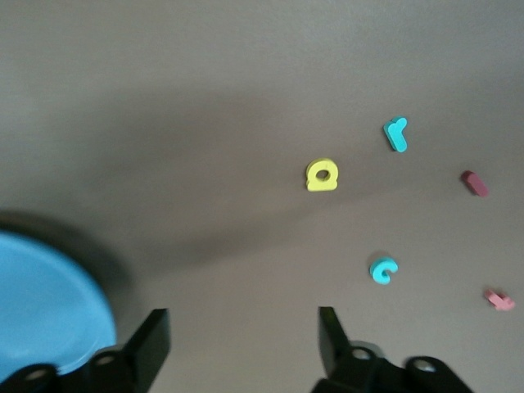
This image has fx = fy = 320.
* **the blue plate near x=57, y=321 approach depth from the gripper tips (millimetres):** 117
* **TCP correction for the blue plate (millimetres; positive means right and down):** -178, 59
